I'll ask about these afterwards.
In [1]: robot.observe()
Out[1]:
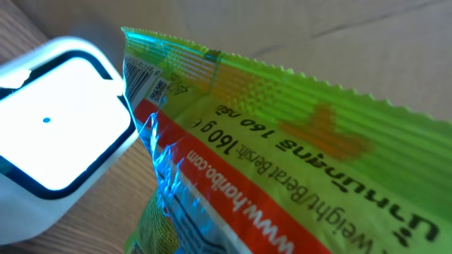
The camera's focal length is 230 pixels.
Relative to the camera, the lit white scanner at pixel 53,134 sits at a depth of 0.124 m.
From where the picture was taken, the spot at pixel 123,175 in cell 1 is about 0.248 m away.
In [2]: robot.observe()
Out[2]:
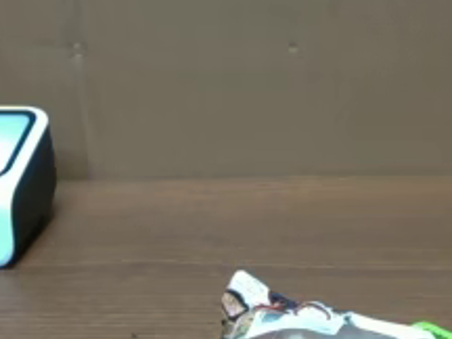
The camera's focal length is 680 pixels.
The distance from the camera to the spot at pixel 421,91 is 0.605 m.
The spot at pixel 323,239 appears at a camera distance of 0.523 m.
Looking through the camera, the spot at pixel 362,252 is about 0.504 m away.
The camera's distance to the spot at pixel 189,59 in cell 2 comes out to 0.612 m.
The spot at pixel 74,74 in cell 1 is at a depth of 0.131 m.
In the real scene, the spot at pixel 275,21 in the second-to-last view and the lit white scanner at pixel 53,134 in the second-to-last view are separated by 0.183 m, point to point.
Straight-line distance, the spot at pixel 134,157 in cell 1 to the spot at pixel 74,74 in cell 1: 0.150 m.
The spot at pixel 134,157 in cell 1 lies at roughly 0.264 m from the camera.
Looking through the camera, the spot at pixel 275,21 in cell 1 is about 0.197 m away.
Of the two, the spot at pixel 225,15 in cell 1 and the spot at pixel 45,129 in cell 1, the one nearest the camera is the spot at pixel 45,129 in cell 1.
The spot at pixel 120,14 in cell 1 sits 0.203 m from the camera.
